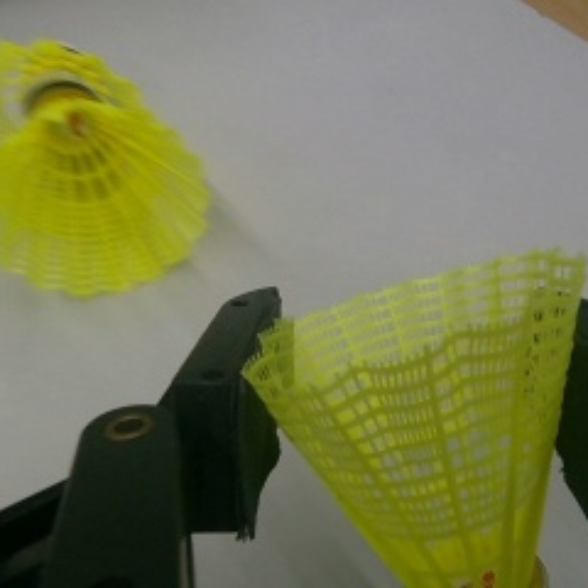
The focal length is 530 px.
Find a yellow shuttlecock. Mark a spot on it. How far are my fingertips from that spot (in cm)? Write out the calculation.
Where the fingertips would meet: at (401, 324), depth ≈ 11.2 cm
Yellow shuttlecock: at (77, 175), depth ≈ 17.1 cm
Forward = object depth - fingertip depth = 17.1 - 11.2 = 5.9 cm
Right of the fingertips ≈ -10.0 cm
Down from the fingertips ≈ -4.5 cm
Straight-line distance = √(forward² + right² + down²) = √(5.9² + (-10.0)² + (-4.5)²) = 12.5 cm
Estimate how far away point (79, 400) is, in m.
0.156
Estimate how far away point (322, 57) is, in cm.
26.3
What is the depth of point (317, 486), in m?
0.151
